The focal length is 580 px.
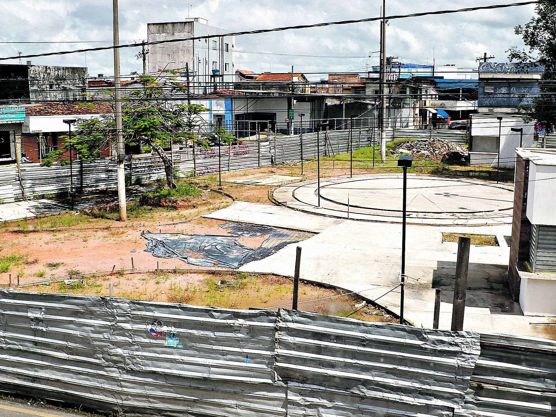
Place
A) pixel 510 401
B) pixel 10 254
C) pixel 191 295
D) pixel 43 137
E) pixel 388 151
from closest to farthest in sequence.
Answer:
pixel 510 401
pixel 191 295
pixel 10 254
pixel 43 137
pixel 388 151

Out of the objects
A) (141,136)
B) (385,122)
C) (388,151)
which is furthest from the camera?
(385,122)

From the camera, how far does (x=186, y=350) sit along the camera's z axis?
8.84m

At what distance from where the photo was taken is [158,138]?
90.8 feet

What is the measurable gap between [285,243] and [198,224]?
499cm

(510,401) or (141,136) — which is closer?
(510,401)

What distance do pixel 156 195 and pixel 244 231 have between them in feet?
27.8

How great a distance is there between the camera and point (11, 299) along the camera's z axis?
9759 millimetres

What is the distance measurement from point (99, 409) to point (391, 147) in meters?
45.4

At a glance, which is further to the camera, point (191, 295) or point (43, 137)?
point (43, 137)

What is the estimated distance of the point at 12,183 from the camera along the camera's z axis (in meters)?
29.9

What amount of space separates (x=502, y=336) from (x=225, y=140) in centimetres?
2353

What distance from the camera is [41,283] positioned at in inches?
690

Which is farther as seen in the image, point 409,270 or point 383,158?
point 383,158

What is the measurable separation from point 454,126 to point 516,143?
29.8 metres

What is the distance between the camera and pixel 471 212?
27.4 m

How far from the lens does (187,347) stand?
8.82 meters

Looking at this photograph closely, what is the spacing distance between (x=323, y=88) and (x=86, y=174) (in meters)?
48.8

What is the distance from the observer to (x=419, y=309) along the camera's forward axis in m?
15.6

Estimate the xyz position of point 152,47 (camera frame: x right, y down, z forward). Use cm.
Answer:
(-1424, -1830, 6578)

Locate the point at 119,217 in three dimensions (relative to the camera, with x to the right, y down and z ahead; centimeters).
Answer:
(-728, 41, 2672)

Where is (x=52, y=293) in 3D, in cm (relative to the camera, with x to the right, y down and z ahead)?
(-366, 138, 948)

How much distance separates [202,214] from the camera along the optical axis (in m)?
27.7
